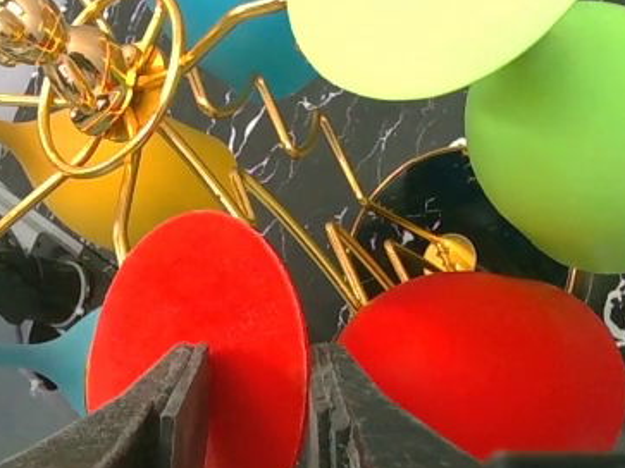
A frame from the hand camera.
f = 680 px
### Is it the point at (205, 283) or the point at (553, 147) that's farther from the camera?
The point at (553, 147), it's more distant.

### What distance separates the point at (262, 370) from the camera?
Its depth is about 13.6 centimetres.

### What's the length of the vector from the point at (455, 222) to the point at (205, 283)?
Looks like 31.1 centimetres.

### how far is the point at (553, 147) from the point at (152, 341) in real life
I get 12.5 centimetres.

